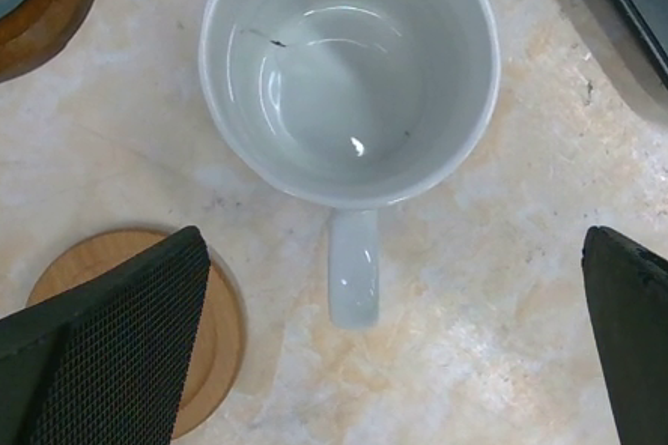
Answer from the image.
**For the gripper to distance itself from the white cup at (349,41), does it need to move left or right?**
Right.

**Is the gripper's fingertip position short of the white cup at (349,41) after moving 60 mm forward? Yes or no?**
Yes.

